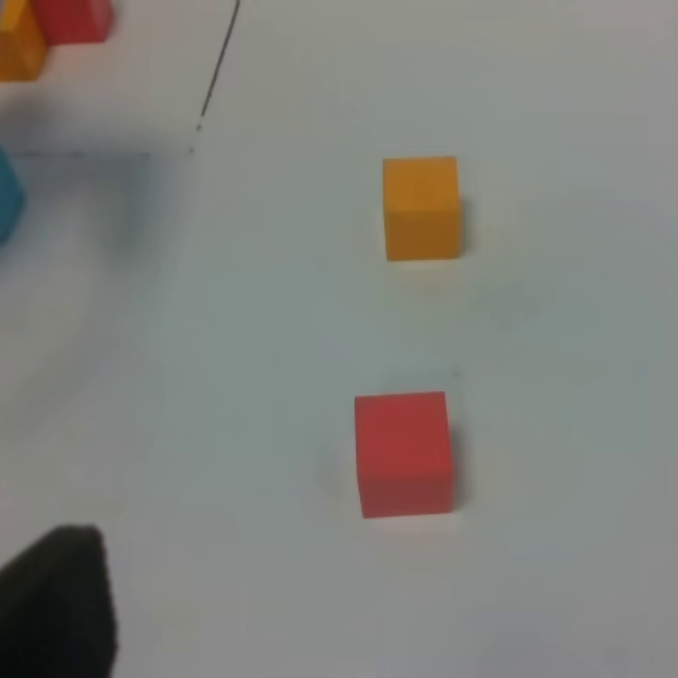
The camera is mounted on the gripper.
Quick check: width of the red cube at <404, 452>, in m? about 0.039 m
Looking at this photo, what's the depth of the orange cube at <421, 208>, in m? about 0.428 m
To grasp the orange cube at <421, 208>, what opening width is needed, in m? about 0.039 m
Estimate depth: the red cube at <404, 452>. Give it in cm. about 34.5 cm
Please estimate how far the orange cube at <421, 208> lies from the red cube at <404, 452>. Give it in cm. about 13.9 cm
